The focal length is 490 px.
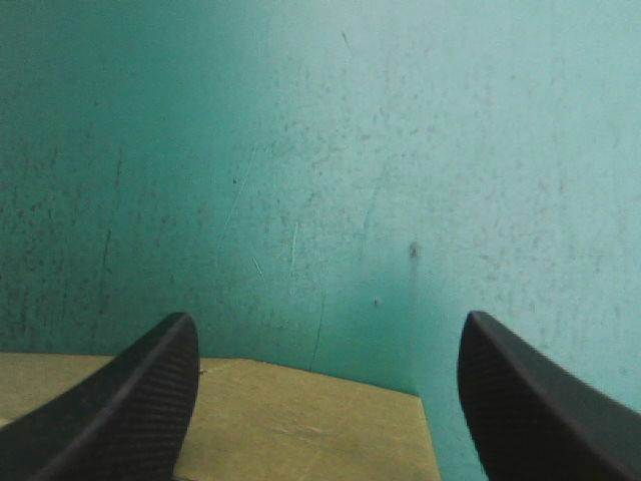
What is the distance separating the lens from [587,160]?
284mm

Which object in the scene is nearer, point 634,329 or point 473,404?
point 473,404

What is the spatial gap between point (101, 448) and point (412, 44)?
0.951ft

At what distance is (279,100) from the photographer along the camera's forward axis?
12.54 inches

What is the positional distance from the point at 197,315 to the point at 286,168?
106mm

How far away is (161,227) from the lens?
317 millimetres

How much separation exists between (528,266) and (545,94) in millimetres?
101

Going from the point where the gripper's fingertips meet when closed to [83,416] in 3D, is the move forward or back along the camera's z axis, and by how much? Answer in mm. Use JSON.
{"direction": "back", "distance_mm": 46}

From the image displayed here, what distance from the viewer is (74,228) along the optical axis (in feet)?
1.06

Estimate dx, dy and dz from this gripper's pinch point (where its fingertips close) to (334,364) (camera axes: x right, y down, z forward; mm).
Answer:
(7, 54, 167)

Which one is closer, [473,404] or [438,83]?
[473,404]

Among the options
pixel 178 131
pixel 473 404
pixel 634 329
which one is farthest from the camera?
pixel 178 131

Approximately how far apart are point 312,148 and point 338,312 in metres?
0.10

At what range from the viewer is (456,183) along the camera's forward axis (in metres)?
0.29

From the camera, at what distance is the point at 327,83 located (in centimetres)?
31.5

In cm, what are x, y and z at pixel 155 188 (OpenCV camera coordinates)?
(-10.6, -1.8, 32.1)

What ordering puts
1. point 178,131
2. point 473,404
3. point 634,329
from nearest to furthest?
point 473,404
point 634,329
point 178,131

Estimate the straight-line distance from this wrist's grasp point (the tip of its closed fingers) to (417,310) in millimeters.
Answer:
175

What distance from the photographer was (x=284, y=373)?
0.27 m

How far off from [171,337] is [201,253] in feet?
0.69

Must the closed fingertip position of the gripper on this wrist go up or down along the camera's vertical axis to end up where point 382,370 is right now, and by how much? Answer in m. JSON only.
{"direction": "down", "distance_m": 0.056}

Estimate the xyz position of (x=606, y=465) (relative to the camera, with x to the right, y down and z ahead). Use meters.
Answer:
(0.036, 0.031, 0.063)

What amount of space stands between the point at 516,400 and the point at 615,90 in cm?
26.1

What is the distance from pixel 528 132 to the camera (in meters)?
0.29

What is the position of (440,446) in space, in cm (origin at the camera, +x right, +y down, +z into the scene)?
(6.7, 12.7, 27.6)

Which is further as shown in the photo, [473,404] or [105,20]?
[105,20]

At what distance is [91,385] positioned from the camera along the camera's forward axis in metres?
0.09
